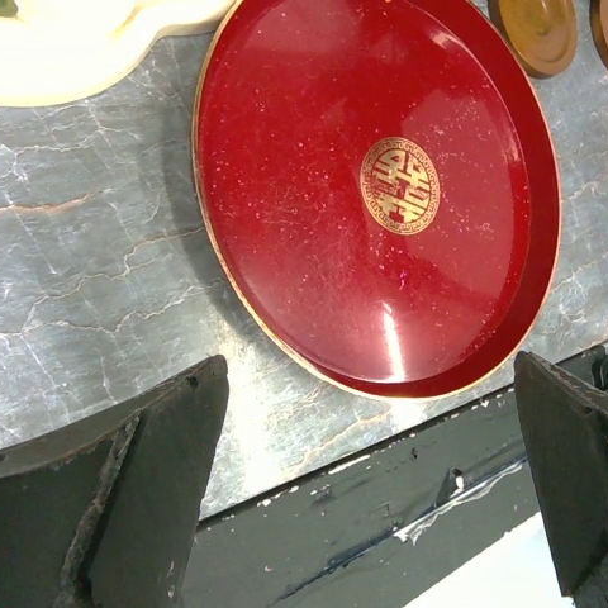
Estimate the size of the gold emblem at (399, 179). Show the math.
Physical size ≈ 6.9 cm
Edges: (399, 138), (399, 233)
Apparent size = 233 - 138 = 95 px
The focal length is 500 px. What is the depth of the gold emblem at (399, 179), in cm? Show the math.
Distance = focal length * physical size / apparent size = 500 * 6.9 / 95 = 36.3 cm
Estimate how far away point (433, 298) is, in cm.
37.0
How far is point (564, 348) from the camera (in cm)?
46.2
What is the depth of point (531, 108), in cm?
41.0
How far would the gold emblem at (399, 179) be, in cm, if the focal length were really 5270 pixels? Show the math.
Distance = focal length * physical size / apparent size = 5270 * 6.9 / 95 = 382.8 cm
